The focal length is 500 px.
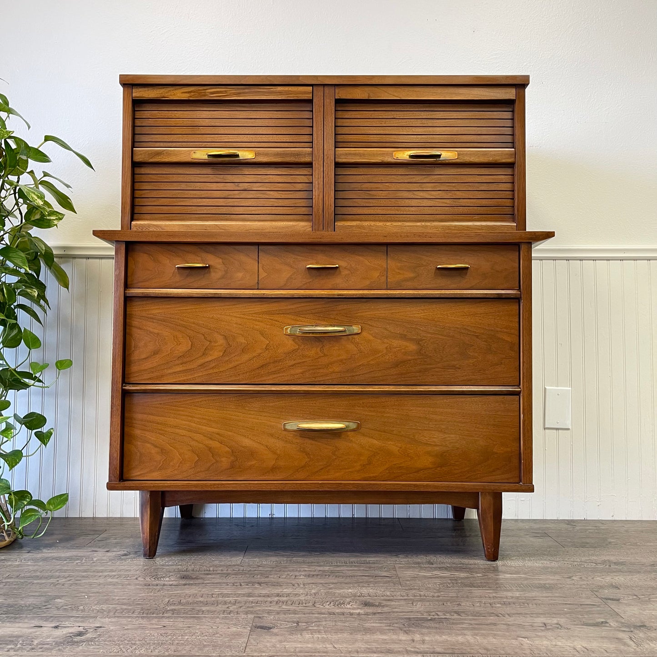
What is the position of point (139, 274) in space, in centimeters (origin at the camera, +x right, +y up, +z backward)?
(-46, 13, -121)

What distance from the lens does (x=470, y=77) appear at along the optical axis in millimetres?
1244

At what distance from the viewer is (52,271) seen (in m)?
1.36

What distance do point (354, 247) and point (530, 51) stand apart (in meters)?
1.03

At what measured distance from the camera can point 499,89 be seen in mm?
1252

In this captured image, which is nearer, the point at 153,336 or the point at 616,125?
the point at 153,336

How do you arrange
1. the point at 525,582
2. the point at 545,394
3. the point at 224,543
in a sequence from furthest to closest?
the point at 545,394 → the point at 224,543 → the point at 525,582

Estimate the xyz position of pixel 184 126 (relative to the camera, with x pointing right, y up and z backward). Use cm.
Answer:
(-37, 52, -126)

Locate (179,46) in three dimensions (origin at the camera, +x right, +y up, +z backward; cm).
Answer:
(-49, 93, -165)

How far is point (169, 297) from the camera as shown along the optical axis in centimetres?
120

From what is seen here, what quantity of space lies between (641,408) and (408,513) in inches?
32.4

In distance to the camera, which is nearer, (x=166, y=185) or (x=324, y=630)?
(x=324, y=630)

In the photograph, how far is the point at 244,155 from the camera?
125 cm

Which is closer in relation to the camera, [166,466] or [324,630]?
[324,630]

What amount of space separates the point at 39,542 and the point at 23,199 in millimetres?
920

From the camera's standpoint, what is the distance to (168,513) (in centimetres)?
160

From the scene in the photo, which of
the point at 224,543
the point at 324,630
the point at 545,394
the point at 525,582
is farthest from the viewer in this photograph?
the point at 545,394

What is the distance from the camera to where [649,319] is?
1.61 meters

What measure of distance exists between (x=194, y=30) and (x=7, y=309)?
1080 millimetres

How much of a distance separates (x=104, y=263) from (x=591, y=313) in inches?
62.7

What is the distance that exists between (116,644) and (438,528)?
3.12 feet

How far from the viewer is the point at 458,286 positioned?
121 centimetres

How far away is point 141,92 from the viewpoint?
1248 mm
